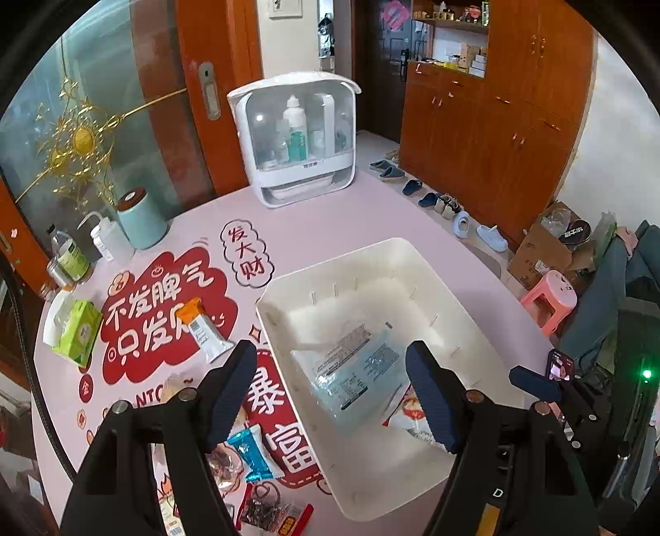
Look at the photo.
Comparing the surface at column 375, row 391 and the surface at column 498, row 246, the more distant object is the surface at column 498, row 246.
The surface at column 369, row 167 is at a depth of two hundred twenty-one centimetres.
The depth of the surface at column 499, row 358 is twenty-five centimetres.
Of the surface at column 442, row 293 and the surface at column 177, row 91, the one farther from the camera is the surface at column 177, row 91.
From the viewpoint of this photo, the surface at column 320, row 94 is forty-four centimetres away.
